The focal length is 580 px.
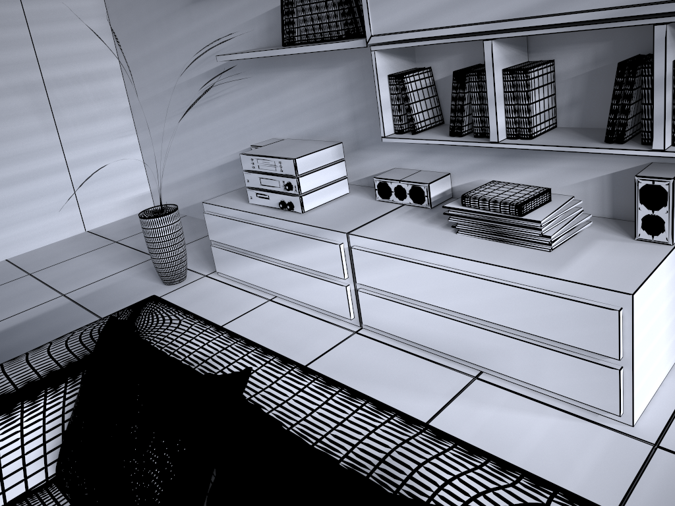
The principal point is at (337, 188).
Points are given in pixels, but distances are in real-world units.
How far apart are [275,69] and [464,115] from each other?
1.42 meters

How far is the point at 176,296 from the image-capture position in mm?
3167

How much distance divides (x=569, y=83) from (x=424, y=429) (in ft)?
4.96

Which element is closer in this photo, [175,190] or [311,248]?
[311,248]

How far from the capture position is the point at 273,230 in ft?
9.15

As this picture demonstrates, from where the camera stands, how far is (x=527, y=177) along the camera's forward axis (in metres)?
2.40

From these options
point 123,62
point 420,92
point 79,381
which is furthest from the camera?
point 123,62

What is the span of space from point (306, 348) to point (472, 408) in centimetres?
79

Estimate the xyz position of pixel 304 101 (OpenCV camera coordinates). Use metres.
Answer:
(-0.19, -0.49, 3.23)

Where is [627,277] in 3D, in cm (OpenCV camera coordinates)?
(87, 27, 175)

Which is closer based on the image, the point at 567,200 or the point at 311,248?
the point at 567,200

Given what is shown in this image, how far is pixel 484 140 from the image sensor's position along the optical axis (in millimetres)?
2186

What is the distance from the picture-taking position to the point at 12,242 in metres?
4.23

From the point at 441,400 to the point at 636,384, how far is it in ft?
2.04

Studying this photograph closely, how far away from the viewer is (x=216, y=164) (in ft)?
13.4

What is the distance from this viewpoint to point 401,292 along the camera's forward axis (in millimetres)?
2288

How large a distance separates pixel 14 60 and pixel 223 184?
173 cm

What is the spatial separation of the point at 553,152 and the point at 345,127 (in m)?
1.13

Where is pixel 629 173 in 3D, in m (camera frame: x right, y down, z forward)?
(1.06, -0.05, 2.10)

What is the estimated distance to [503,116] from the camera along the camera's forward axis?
83.8 inches

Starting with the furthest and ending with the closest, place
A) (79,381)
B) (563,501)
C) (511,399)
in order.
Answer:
1. (511,399)
2. (79,381)
3. (563,501)

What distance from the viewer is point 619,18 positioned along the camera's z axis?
5.89 feet

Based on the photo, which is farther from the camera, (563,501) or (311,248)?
(311,248)
